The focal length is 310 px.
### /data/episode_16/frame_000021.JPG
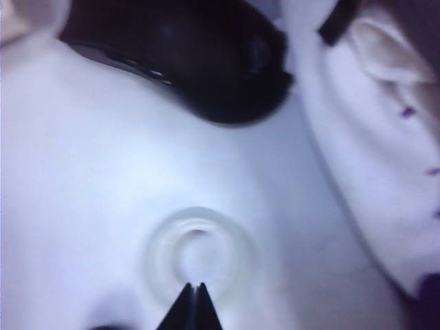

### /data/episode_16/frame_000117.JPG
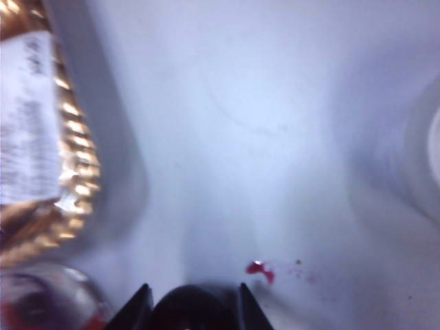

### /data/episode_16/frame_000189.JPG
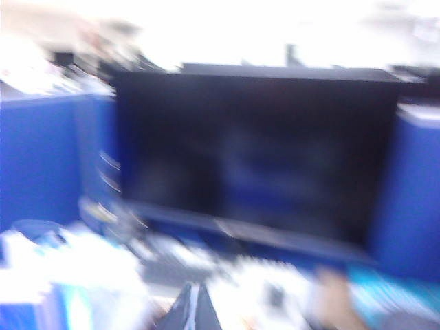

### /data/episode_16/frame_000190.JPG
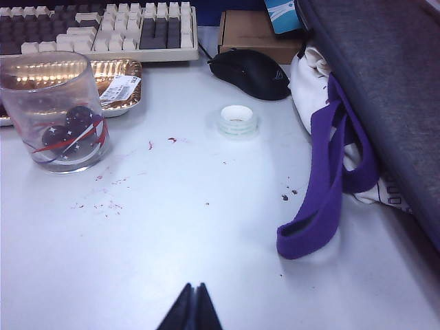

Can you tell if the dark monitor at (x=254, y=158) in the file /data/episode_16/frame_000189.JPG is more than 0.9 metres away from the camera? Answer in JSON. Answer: {"estimate": false}
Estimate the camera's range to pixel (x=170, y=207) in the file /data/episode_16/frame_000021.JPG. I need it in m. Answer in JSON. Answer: {"estimate_m": 0.162}
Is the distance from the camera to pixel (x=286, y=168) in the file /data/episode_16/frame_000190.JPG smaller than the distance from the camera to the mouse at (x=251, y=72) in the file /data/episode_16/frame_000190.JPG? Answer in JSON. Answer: {"estimate": true}
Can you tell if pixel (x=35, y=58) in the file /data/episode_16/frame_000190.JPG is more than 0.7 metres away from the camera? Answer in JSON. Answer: {"estimate": false}
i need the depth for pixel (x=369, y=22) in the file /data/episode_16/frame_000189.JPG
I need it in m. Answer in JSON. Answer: {"estimate_m": 2.071}
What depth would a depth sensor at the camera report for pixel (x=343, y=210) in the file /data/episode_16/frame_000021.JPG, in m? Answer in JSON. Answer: {"estimate_m": 0.154}
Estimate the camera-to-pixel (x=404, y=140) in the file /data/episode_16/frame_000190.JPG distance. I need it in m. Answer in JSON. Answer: {"estimate_m": 0.233}
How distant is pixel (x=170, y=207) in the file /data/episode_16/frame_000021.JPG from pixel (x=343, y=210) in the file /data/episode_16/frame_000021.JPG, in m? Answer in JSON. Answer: {"estimate_m": 0.087}
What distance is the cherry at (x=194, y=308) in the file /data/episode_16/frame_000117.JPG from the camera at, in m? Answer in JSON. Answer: {"estimate_m": 0.094}
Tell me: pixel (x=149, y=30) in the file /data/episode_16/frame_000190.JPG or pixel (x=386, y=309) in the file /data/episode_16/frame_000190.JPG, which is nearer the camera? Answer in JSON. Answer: {"estimate": "pixel (x=386, y=309) in the file /data/episode_16/frame_000190.JPG"}
